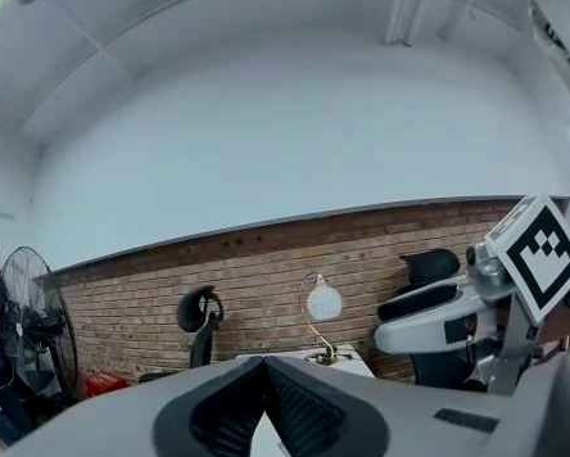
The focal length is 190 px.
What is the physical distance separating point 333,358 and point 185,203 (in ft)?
3.457

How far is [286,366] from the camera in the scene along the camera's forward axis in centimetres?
8.4

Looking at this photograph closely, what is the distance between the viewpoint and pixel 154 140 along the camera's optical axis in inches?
43.36

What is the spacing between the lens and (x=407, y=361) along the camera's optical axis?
853mm

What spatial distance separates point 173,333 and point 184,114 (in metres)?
1.412

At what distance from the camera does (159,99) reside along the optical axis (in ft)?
3.883

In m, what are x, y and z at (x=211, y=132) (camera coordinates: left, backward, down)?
(0.418, -1.066, -0.577)

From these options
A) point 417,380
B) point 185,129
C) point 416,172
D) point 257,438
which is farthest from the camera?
point 185,129

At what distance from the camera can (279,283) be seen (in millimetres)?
997

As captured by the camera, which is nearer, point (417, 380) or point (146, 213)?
point (417, 380)

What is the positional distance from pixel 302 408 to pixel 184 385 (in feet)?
0.174

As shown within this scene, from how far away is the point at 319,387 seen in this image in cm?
6.3

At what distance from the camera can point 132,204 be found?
101.8cm

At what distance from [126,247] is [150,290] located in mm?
321

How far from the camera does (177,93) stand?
3.857 feet

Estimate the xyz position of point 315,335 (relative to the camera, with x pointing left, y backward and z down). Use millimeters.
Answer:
(-170, -922, 560)

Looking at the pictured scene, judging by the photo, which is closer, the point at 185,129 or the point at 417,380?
the point at 417,380

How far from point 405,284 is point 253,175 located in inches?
39.17

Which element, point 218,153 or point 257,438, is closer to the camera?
point 257,438

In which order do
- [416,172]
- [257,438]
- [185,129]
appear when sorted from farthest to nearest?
1. [185,129]
2. [416,172]
3. [257,438]

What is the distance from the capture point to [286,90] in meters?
1.096

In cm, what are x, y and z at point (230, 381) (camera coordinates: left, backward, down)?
(2.3, -6.5, 6.5)

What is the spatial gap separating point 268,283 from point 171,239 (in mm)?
589
